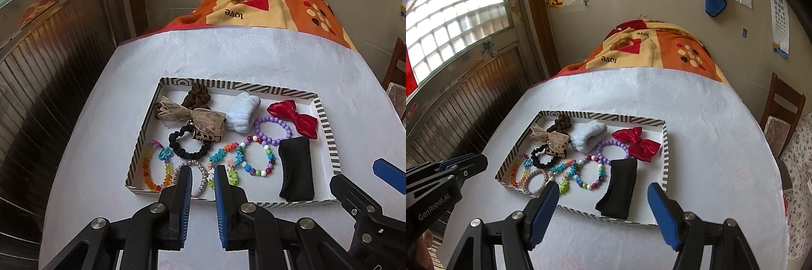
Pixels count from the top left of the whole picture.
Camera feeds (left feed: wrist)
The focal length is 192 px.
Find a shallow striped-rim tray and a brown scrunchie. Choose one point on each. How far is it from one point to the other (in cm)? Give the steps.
Shallow striped-rim tray: at (327, 128), depth: about 30.6 cm
Brown scrunchie: at (196, 97), depth: about 35.4 cm
Difference in the image plane: about 25.2 cm
Depth difference = 35.4 - 30.6 = 4.8 cm
Distance = sqrt(difference in the image plane^2 + depth difference^2) = sqrt(25.2^2 + 4.8^2) = 25.7 cm
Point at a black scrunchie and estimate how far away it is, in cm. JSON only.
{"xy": [188, 145], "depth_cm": 31.7}
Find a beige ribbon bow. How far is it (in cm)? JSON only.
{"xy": [191, 117], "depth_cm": 32.3}
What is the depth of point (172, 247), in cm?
6.2
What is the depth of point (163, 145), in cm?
31.6
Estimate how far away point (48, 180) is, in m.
0.35
